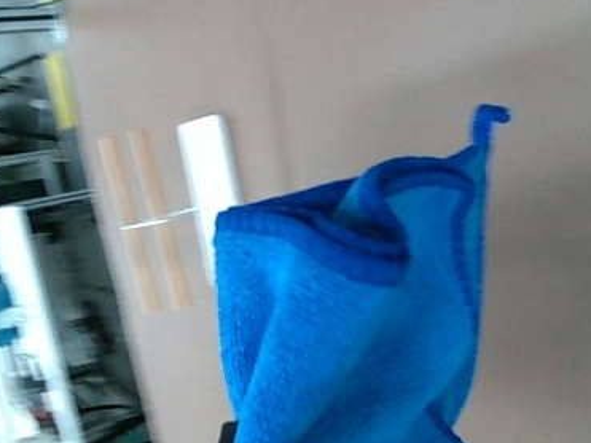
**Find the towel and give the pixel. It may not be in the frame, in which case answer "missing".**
[359, 325]

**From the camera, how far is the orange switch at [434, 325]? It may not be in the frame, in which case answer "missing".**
missing

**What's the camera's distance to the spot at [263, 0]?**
That's 26.6 in.

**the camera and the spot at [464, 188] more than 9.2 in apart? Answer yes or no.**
no

